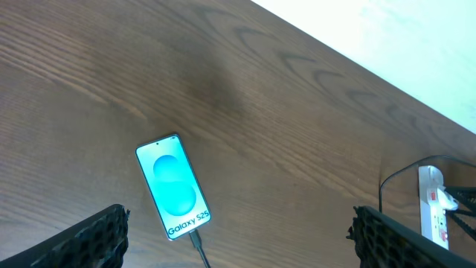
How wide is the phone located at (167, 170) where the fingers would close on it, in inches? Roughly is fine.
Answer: I'd put it at 3 inches.
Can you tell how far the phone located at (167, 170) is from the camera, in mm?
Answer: About 365 millimetres from the camera.
